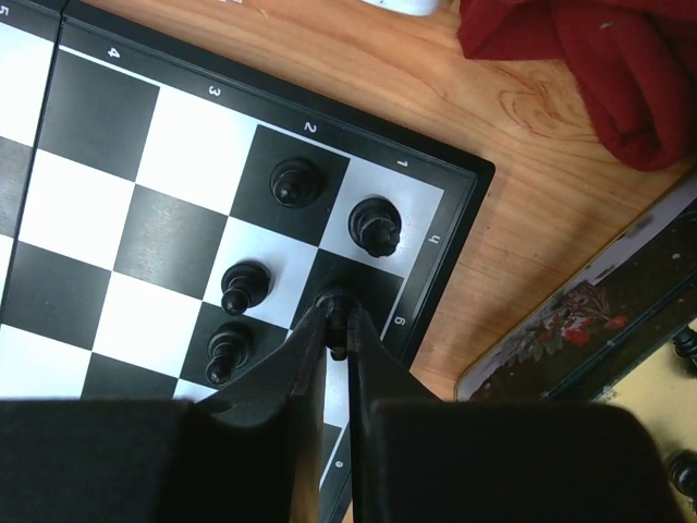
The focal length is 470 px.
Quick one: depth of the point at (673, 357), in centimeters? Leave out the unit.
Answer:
19
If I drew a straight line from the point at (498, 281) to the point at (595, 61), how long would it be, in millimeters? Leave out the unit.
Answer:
82
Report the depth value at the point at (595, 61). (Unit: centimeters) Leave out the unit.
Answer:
14
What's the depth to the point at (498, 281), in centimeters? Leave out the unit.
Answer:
18
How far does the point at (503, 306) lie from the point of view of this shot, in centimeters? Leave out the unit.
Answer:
18
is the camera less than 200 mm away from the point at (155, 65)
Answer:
Yep
